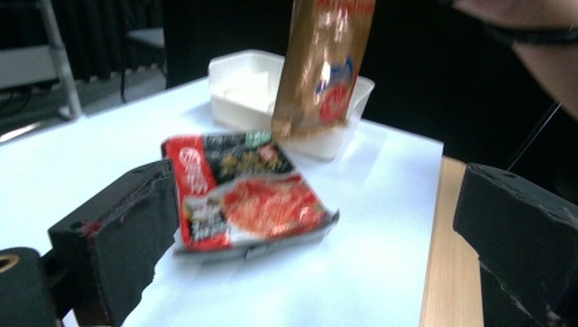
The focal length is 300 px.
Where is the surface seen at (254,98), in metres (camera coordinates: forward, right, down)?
(0.515, -0.061, -0.113)

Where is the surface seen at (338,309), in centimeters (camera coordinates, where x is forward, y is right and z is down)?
(23.8, 4.0, 11.8)

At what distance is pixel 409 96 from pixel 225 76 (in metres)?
0.448

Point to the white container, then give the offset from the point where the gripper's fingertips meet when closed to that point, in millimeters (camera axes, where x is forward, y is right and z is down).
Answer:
(246, 89), offset (374, -81, -131)

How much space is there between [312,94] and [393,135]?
330 millimetres

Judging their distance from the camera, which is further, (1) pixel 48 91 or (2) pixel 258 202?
(1) pixel 48 91

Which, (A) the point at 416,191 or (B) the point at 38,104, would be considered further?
(B) the point at 38,104

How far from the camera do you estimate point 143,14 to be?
228.8cm

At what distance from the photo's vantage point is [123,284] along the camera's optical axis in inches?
2.52

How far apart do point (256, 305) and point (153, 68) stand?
9.072ft

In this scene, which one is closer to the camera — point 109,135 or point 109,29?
point 109,135

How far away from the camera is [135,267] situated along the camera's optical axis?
0.068 m

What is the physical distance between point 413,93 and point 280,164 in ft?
1.567

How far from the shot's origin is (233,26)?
4.063 ft

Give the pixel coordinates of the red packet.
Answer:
(252,198)

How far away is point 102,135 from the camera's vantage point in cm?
40.9

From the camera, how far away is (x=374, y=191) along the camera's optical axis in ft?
1.250

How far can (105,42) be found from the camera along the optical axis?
2164mm

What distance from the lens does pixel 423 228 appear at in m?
0.333
